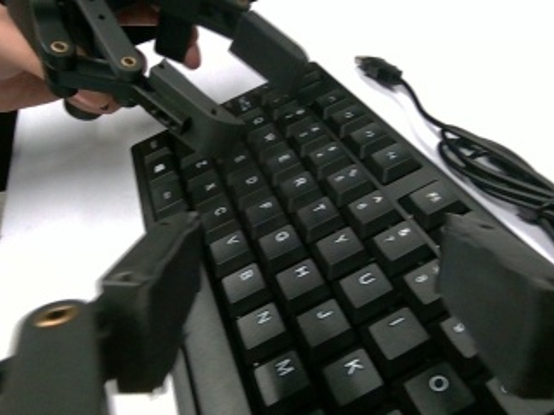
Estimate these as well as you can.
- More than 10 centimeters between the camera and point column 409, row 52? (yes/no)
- yes
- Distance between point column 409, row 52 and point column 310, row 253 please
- 18.2 centimeters
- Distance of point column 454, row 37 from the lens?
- 25.7 centimeters
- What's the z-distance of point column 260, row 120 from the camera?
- 20.9 centimeters
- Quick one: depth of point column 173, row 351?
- 7.0 centimeters
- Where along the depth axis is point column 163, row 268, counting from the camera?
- 6.3 centimeters
